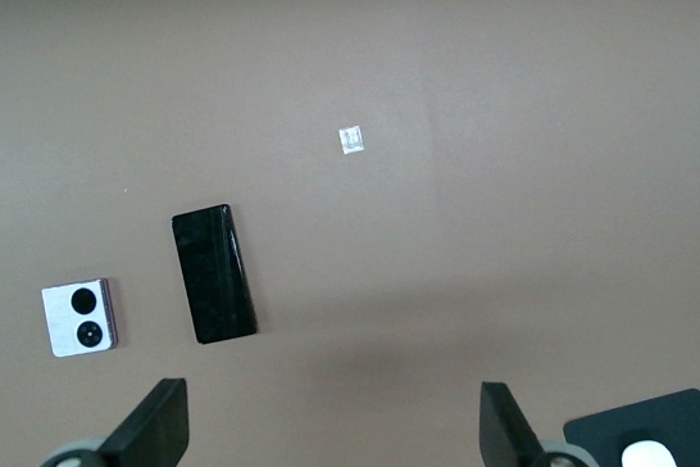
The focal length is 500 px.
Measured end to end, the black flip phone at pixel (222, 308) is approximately 155 millimetres.
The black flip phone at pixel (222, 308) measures 72 millimetres across.
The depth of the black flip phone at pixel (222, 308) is 587 millimetres.
